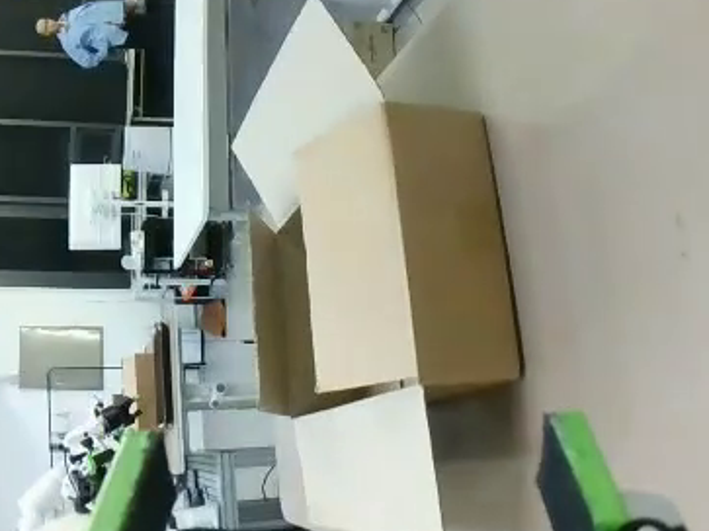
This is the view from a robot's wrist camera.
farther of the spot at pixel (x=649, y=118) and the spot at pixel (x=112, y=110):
The spot at pixel (x=112, y=110).
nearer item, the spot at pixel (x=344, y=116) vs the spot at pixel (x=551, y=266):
The spot at pixel (x=551, y=266).
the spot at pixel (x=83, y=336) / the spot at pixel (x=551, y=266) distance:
221 inches.
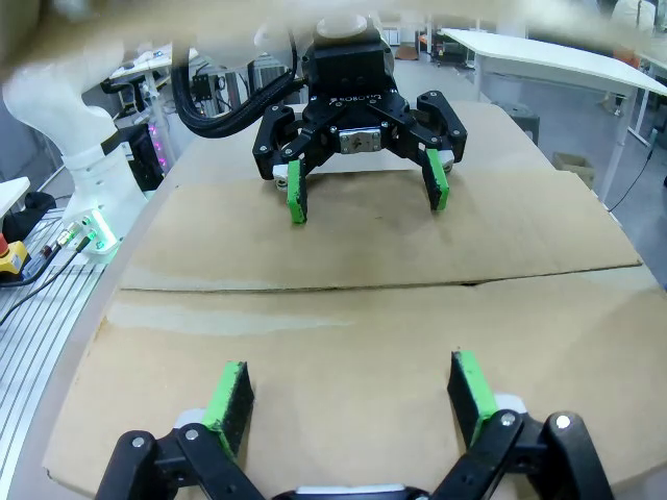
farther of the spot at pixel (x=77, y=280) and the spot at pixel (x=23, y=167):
The spot at pixel (x=23, y=167).
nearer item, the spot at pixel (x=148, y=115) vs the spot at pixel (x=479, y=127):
The spot at pixel (x=479, y=127).
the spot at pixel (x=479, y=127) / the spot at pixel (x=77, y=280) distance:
30 inches.
